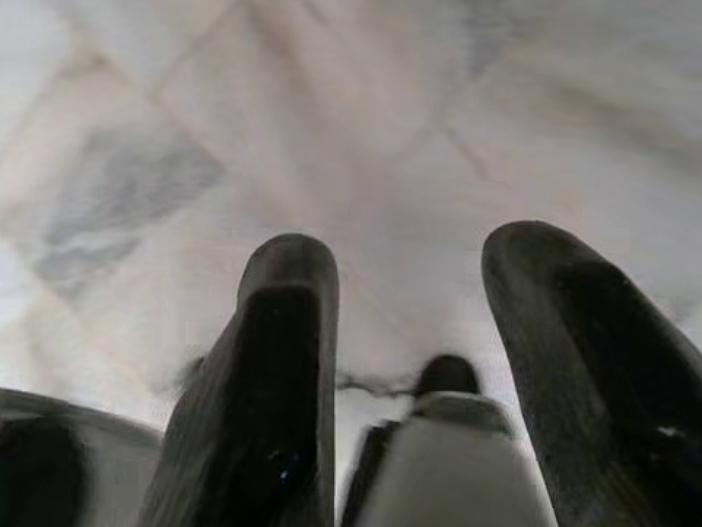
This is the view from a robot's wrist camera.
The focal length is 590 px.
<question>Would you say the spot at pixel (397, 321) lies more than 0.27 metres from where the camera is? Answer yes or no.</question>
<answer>yes</answer>
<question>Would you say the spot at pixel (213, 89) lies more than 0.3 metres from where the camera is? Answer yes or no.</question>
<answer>yes</answer>
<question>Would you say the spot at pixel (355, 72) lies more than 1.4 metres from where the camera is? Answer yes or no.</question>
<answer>no</answer>
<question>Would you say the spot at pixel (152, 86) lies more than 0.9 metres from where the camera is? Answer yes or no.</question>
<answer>no</answer>
